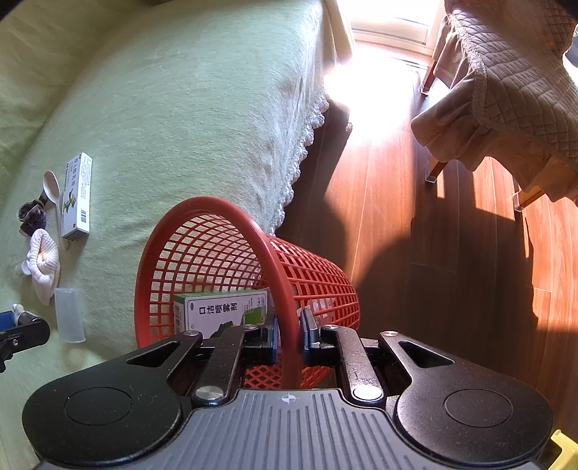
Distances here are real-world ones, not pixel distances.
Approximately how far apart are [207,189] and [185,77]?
217 mm

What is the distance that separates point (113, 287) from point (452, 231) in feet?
2.637

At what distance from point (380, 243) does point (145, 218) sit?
1.971 feet

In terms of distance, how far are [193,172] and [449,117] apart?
516 mm

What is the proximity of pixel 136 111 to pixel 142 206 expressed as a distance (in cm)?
18.5

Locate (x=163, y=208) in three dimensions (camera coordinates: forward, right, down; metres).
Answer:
(0.268, -0.129, -0.035)

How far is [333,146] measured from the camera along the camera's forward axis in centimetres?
80.7

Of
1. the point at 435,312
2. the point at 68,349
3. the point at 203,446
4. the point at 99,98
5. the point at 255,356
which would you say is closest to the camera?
the point at 203,446

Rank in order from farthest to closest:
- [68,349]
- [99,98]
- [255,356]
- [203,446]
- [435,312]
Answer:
[435,312], [99,98], [68,349], [255,356], [203,446]

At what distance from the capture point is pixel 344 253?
715 mm

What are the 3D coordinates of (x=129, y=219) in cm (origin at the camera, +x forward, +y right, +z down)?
(27.1, -17.5, -2.5)

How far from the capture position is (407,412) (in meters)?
0.047

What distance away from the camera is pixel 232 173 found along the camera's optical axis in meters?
0.274

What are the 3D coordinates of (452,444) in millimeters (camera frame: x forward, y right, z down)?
(35, 32, 39)

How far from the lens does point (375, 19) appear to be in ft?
3.501

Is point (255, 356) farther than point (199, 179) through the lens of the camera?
No

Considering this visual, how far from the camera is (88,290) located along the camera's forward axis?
261 mm

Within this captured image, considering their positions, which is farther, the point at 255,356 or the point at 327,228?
the point at 327,228

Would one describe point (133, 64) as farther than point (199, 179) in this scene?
Yes

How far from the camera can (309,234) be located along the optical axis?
73.7 cm

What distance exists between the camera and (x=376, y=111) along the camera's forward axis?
89.4cm

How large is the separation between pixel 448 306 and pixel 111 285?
762 millimetres

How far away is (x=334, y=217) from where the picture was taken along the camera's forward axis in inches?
29.20
